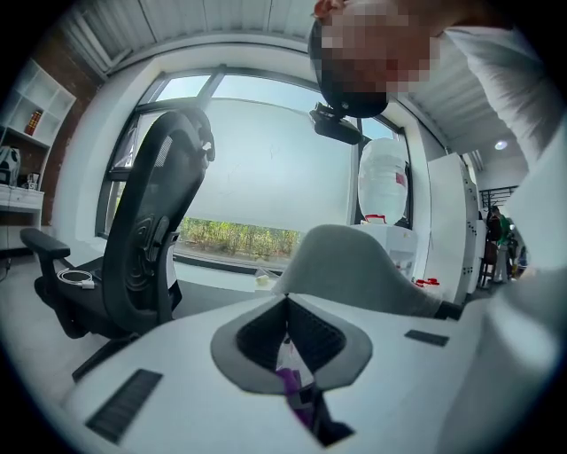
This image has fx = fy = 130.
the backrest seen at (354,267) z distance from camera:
329 mm.
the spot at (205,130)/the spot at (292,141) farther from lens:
The spot at (292,141).
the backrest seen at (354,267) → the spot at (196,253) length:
1154 mm.
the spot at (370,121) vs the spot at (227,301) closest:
The spot at (227,301).
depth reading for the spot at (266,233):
1117 mm.
